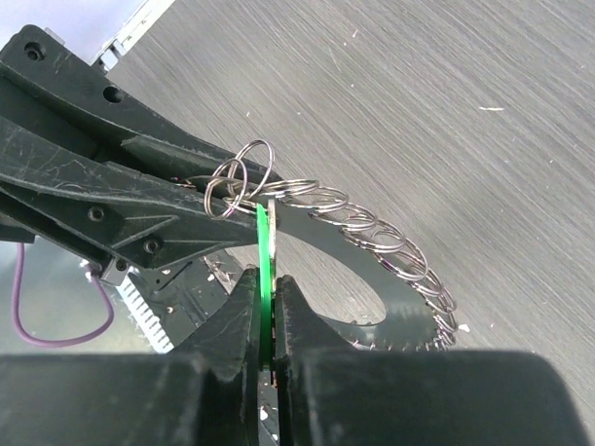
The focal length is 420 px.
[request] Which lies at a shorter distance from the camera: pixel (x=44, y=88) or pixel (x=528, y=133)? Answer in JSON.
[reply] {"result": "pixel (x=44, y=88)"}
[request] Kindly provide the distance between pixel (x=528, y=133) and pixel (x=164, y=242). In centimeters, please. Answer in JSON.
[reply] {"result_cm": 41.9}
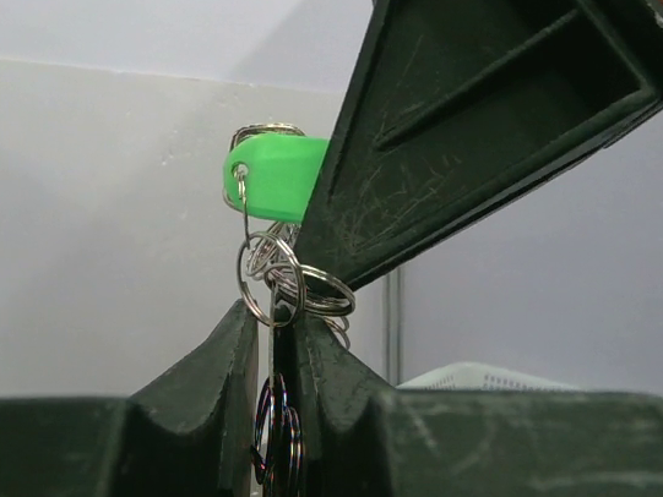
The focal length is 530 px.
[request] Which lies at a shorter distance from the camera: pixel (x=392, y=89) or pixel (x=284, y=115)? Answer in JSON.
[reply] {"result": "pixel (x=392, y=89)"}
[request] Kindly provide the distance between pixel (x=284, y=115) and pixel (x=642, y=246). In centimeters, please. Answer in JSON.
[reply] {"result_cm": 54.6}
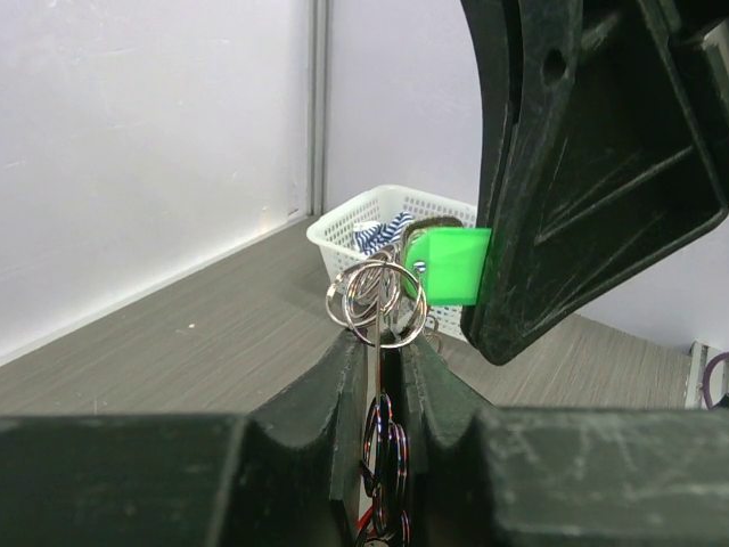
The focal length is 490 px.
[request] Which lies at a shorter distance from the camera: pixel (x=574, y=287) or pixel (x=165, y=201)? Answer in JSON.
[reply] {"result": "pixel (x=574, y=287)"}
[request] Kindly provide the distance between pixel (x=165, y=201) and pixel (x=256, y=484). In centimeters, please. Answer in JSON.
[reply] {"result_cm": 77.4}
